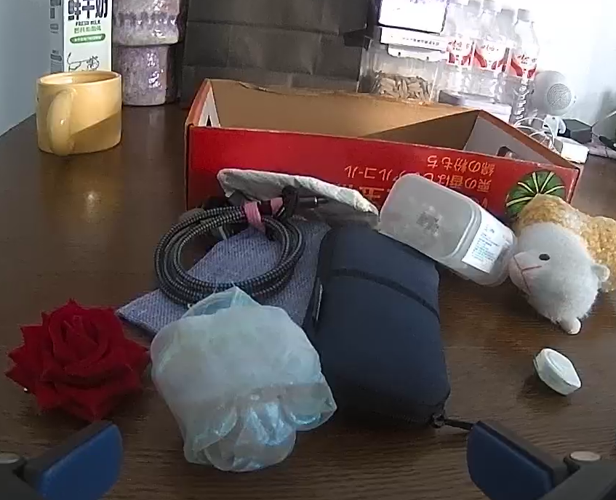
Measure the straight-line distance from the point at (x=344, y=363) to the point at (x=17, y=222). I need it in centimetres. Around 29.2 centimetres.
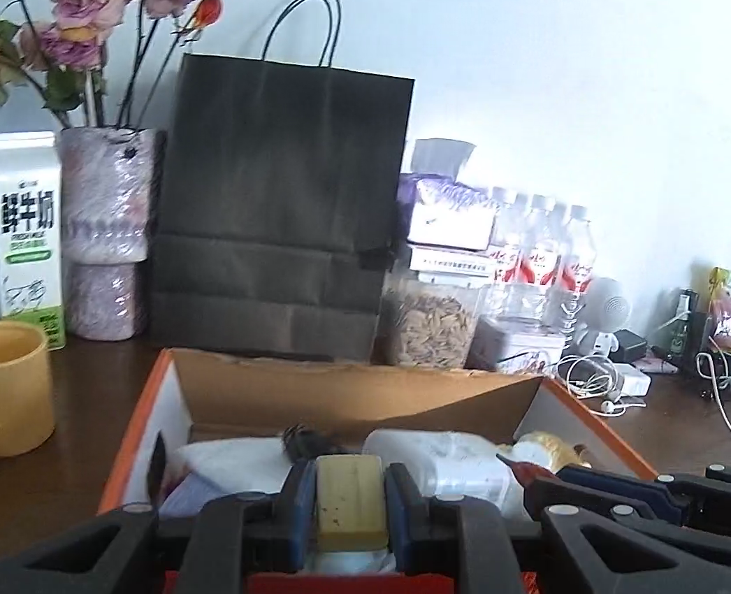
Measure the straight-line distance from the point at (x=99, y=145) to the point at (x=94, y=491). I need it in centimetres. Around 34.9 centimetres.
